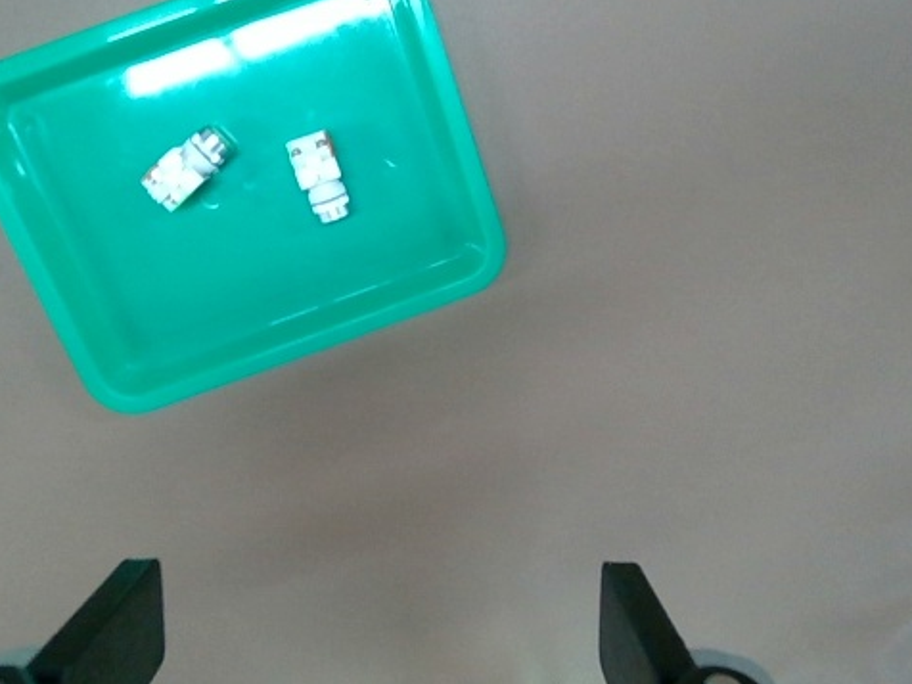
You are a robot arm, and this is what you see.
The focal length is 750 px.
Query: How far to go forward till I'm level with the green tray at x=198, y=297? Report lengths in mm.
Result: 411 millimeters.
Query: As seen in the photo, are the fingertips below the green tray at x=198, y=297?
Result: Yes.
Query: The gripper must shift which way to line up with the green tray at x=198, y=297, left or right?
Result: Left.
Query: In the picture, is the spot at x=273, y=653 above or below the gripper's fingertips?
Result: Below.
